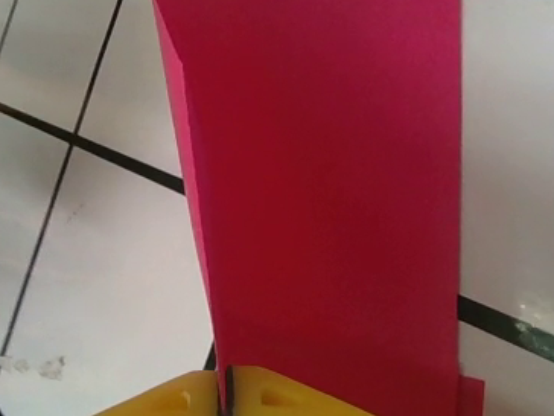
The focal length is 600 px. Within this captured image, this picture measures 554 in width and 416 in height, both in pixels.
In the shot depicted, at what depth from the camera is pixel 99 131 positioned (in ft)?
0.646

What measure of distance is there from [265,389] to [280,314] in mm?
45

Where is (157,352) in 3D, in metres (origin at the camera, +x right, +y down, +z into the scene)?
(-0.031, 0.038, 0.157)

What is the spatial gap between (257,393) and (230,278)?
2.28 inches

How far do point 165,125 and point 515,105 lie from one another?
9.9 centimetres

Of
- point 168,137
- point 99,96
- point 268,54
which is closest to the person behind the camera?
point 268,54

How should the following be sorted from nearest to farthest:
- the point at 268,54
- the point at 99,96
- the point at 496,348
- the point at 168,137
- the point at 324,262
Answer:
the point at 496,348
the point at 324,262
the point at 268,54
the point at 168,137
the point at 99,96

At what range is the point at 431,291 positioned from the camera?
0.359ft

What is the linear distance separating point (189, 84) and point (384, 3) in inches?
2.24

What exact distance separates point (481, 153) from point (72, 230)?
13.7cm

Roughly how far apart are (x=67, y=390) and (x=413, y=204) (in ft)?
0.407

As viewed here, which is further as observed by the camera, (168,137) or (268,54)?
(168,137)

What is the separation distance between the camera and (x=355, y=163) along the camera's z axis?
123 mm

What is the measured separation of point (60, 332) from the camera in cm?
18.9

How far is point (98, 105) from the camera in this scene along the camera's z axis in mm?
201

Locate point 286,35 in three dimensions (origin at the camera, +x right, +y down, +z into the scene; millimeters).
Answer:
(2, -41, 141)

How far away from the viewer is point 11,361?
0.207 m

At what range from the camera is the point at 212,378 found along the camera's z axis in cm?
8.6

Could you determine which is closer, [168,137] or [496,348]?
[496,348]

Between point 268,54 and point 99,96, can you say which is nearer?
point 268,54

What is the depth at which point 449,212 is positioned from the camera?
0.111m

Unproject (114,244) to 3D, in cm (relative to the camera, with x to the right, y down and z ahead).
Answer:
(-4.9, 1.1, 17.9)

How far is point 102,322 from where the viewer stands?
0.575 feet
